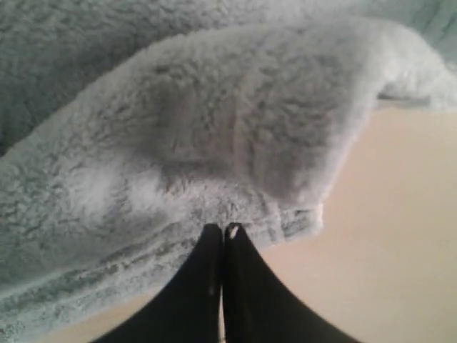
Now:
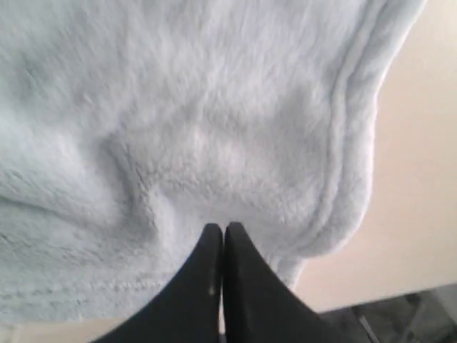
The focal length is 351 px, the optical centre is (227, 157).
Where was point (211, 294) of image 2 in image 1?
on the gripper
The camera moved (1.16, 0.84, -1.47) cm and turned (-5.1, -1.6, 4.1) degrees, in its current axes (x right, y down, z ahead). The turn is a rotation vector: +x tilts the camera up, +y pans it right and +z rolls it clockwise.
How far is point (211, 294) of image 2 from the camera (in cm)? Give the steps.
Match in image 1: it moves with the camera, so can't triangulate
Depth by eye ≈ 7.6 cm
